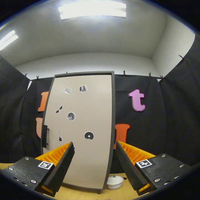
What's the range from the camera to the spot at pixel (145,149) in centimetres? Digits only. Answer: 65.0
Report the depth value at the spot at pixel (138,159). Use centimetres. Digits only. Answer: 7.2
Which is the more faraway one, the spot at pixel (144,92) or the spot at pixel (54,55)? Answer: spot at pixel (54,55)
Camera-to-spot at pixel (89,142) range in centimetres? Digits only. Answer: 34.4
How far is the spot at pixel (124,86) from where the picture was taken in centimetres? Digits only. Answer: 92.7
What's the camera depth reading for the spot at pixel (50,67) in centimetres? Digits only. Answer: 158.8
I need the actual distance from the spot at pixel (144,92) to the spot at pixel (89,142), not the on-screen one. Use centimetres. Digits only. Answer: 83.5
